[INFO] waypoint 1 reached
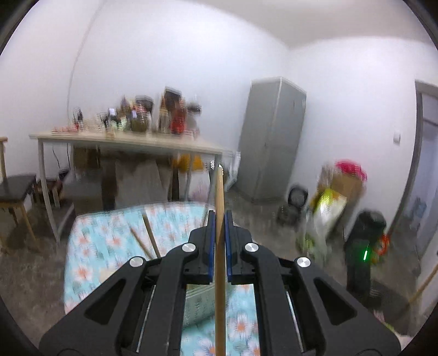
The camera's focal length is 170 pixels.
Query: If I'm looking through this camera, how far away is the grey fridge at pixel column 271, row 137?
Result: 196.6 centimetres
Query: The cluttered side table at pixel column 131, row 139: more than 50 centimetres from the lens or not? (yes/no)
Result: yes
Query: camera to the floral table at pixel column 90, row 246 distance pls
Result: 32.9 centimetres
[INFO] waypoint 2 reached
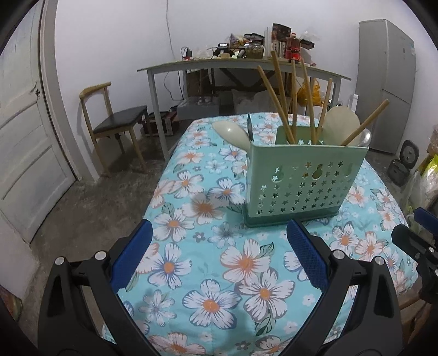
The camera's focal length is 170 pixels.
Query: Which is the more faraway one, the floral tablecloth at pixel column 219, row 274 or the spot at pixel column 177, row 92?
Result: the spot at pixel column 177, row 92
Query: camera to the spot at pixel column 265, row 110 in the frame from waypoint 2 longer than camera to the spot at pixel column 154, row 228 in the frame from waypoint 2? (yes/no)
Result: yes
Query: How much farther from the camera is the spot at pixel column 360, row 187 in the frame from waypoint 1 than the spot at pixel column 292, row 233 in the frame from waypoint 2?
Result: 126.7 centimetres
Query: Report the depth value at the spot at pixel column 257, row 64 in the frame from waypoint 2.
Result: 71.0 centimetres
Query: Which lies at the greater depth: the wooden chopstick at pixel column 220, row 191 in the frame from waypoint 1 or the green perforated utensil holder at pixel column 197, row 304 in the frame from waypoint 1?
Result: the green perforated utensil holder
